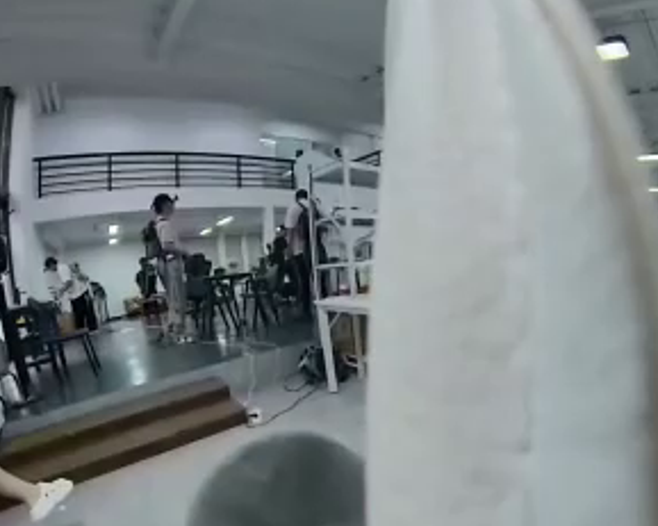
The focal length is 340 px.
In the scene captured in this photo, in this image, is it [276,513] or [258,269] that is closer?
[276,513]

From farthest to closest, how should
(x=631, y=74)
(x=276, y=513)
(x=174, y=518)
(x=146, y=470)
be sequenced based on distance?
1. (x=631, y=74)
2. (x=146, y=470)
3. (x=174, y=518)
4. (x=276, y=513)

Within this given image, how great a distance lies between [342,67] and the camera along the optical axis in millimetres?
3238

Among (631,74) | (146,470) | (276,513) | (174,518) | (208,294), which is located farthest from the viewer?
(208,294)

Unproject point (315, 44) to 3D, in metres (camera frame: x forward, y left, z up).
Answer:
(2.873, 0.200, 1.824)

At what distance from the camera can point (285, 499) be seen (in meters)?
0.456

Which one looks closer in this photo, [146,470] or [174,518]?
[174,518]

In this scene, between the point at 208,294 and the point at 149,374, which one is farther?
the point at 208,294

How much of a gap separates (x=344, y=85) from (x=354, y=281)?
2.053 meters

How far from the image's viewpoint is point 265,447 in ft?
1.565

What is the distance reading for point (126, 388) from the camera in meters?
2.616

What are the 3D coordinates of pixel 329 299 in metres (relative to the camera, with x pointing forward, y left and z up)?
(2.655, 0.005, -0.270)

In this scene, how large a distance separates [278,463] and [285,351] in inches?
112.14

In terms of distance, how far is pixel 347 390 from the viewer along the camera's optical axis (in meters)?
2.707

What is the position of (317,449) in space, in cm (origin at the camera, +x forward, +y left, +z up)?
(50.5, 3.2, -29.0)

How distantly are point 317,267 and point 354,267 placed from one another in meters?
0.565

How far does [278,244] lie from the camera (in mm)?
4811

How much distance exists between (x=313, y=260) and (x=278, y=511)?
9.839ft

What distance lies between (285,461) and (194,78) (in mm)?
3305

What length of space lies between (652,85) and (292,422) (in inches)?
179.27

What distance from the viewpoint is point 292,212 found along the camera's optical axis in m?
4.470

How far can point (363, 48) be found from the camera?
294.1 cm

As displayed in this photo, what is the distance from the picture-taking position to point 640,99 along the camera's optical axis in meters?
2.712
